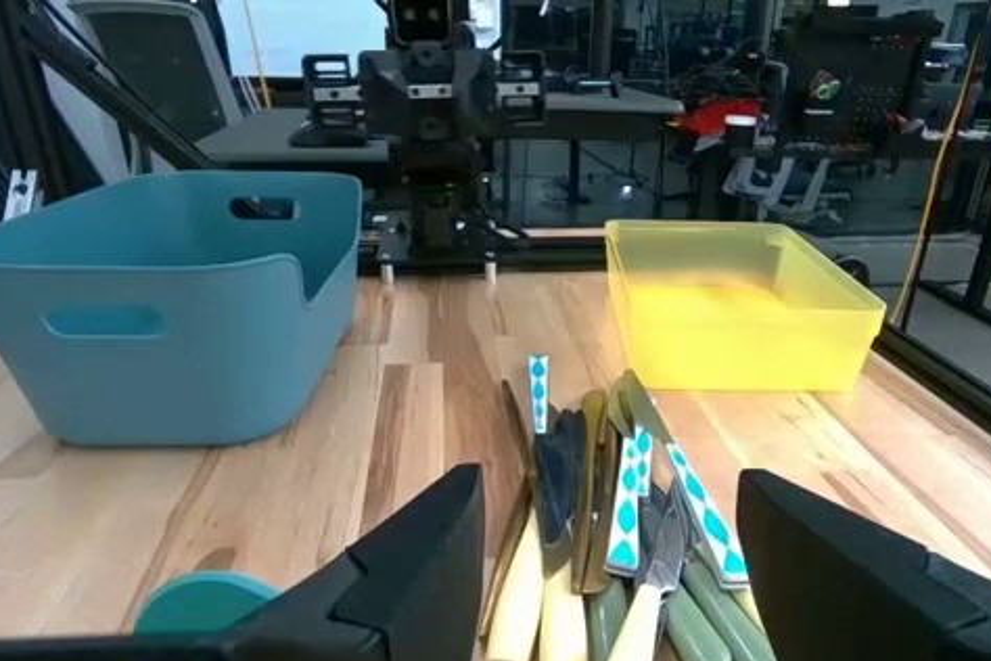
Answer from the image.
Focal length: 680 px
(1) how much left or right till im lined up with the yellow bin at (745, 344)
Reply in plain English.
Solution: I'd say 119 mm to the right.
(2) Approach-axis distance from fingertips to the yellow bin, please. Reply in plain English.
Solution: Approx. 368 mm.
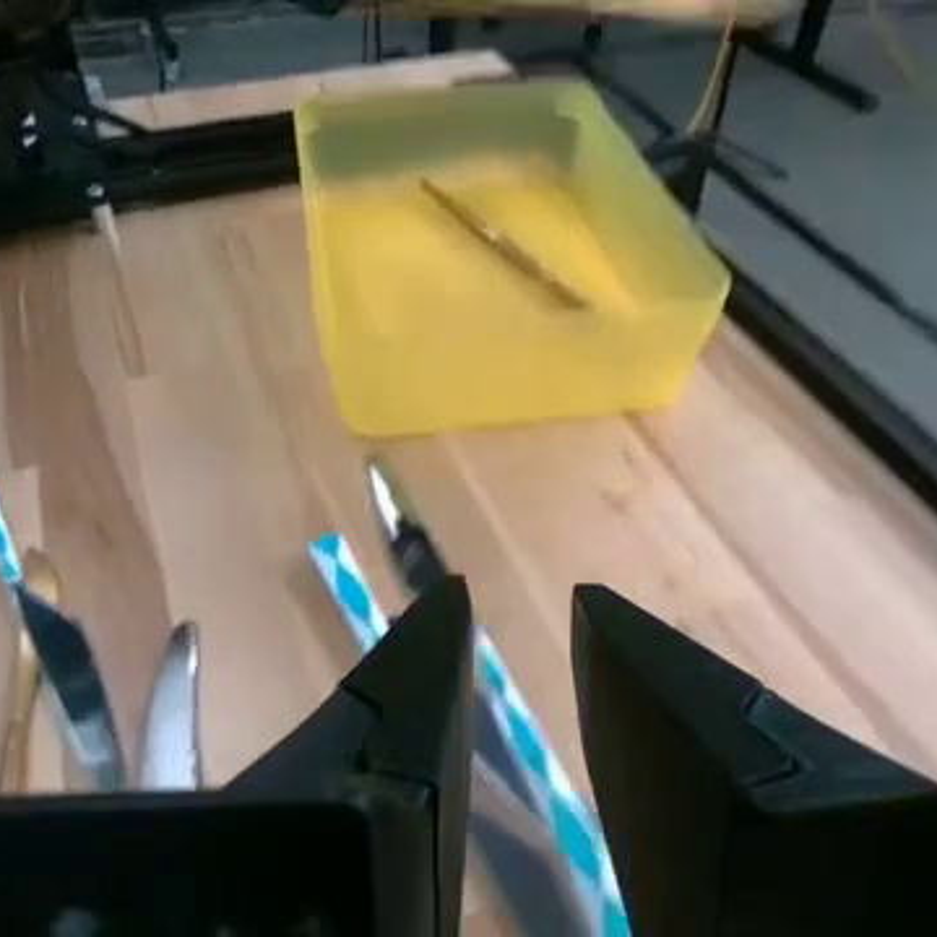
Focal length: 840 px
(3) how much left or right till im lined up with the silver knife at (55, 633)
Reply in plain English.
Solution: I'd say 164 mm to the left.
(4) Approach-axis distance from fingertips to the silver knife at (55, 633), please. Reply in plain English.
Solution: Approx. 178 mm.
